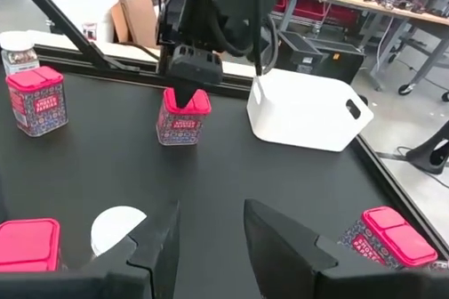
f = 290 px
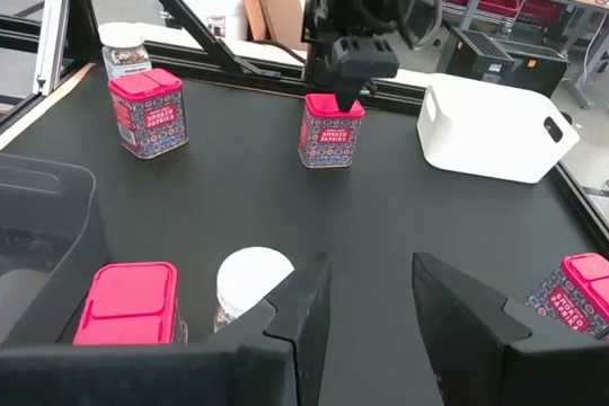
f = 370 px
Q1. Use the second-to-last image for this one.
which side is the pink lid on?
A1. Left.

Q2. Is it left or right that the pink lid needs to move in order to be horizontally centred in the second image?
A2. Right.

